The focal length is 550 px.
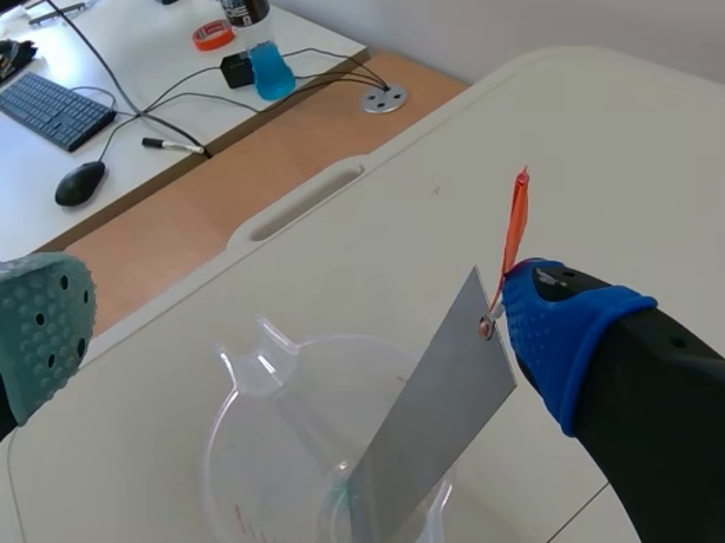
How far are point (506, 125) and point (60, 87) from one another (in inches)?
40.69

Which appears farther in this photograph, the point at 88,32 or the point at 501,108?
the point at 88,32

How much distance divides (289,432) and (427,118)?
0.288m

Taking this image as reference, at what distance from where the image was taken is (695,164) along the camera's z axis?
350mm

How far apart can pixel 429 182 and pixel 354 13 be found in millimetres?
681

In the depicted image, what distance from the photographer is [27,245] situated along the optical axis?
2.635 feet

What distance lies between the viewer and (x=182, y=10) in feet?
4.080

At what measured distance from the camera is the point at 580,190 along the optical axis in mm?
360

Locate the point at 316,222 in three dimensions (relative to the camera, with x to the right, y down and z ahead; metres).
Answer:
(-0.034, -0.036, 0.396)

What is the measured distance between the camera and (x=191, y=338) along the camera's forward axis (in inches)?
13.90

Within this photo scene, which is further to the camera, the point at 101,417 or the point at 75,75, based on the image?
the point at 75,75

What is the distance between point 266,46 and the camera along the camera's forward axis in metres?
0.873

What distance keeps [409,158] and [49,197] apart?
2.344 feet

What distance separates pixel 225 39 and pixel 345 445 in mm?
1005

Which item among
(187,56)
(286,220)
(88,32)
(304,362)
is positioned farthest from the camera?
(88,32)

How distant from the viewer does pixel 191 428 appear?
0.311 metres

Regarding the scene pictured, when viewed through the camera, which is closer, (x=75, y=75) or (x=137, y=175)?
(x=137, y=175)

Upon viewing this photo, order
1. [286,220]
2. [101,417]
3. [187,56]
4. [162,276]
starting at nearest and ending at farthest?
1. [101,417]
2. [286,220]
3. [162,276]
4. [187,56]

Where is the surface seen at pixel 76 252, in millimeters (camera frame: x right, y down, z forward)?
(-420, -28, 782)

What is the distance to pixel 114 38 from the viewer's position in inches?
48.42

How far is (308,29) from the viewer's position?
1031mm

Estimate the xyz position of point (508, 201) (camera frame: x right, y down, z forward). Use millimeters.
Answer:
(98, -47, 368)

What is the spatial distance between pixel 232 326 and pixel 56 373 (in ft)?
0.832
